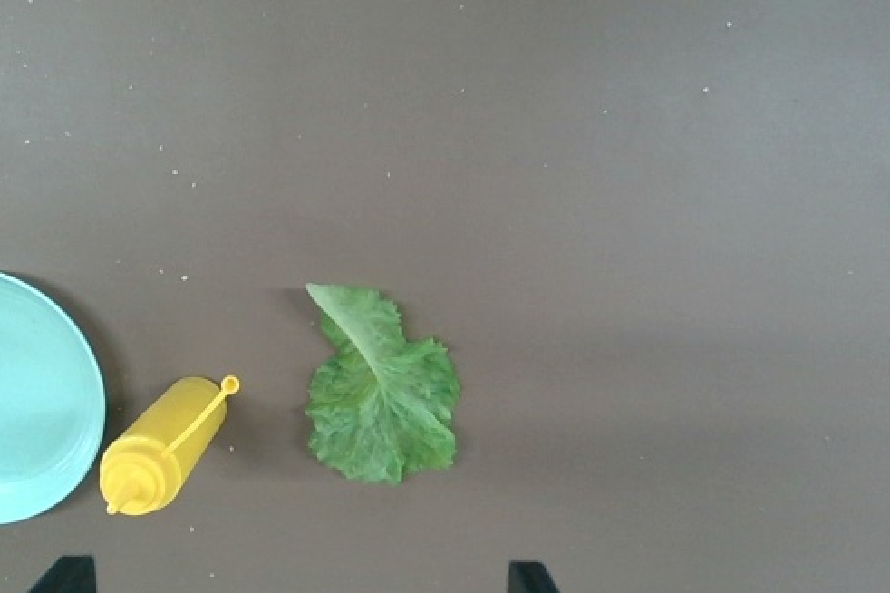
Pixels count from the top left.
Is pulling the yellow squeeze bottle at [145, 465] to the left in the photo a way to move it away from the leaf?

yes

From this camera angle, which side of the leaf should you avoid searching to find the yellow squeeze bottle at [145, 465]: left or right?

right

